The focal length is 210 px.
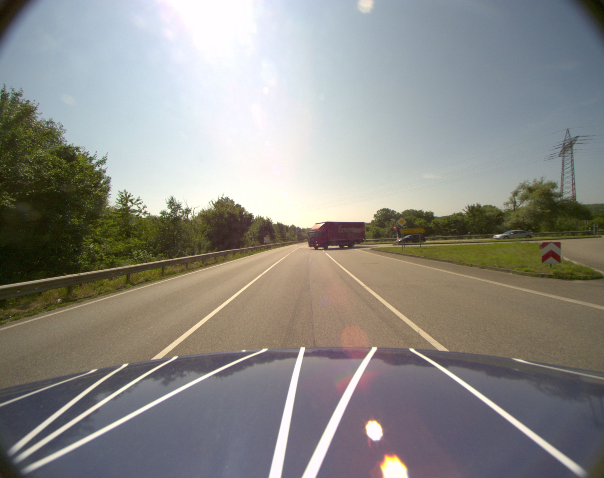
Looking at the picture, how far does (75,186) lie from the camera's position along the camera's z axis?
27.8 feet

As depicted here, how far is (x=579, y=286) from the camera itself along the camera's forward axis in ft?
20.6

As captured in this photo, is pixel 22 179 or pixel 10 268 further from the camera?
pixel 10 268

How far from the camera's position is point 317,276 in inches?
363

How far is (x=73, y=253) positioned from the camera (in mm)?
8638

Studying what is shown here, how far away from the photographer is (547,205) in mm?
42284

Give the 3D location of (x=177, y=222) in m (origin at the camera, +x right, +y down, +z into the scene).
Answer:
(-13.79, -2.08, 23.29)

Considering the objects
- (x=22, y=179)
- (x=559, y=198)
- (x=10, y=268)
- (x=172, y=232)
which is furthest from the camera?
(x=559, y=198)

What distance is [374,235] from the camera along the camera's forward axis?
60378 mm

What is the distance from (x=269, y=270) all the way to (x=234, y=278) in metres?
2.37

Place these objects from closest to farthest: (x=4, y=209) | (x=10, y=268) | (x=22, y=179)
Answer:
(x=4, y=209) → (x=22, y=179) → (x=10, y=268)

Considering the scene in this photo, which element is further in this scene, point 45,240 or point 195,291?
point 45,240

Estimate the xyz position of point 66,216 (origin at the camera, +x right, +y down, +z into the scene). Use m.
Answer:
(-9.59, -1.01, 8.58)

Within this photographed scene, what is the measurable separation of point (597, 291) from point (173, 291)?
12.5m

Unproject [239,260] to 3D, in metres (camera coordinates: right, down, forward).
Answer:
(-5.20, 1.58, 17.26)

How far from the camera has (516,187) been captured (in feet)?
164

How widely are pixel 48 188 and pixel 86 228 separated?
181cm

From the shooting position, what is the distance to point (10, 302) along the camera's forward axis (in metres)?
4.67

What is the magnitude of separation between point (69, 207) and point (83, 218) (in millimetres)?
892

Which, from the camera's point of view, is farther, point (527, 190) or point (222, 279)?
point (527, 190)

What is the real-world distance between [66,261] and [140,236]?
32.3 feet

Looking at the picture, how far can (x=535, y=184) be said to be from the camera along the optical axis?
44.3m

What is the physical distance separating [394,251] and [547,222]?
47296 millimetres
